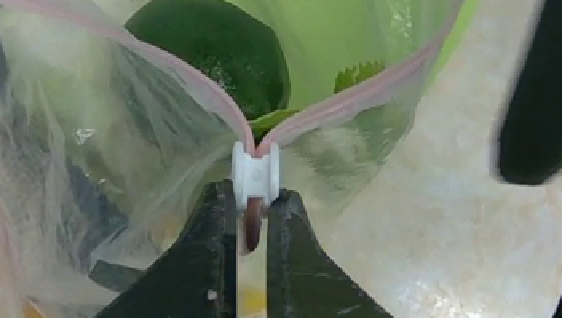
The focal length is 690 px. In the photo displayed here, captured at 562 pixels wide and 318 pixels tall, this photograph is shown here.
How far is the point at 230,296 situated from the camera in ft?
0.30

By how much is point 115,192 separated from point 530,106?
105 millimetres

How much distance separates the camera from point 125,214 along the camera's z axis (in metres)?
0.18

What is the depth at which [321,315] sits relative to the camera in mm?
85

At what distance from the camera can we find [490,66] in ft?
1.68

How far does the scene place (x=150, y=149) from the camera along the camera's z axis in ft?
0.56

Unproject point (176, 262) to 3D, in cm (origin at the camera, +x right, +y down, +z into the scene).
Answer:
(-1.5, 1.5, 10.2)

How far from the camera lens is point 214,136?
0.15 metres

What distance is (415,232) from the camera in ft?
1.50

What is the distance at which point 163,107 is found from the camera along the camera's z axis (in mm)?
158

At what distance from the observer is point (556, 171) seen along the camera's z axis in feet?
0.47

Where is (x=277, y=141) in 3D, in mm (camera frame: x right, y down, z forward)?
(-1, -4, 141)

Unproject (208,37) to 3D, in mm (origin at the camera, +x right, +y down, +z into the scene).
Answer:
(-24, -40, 226)
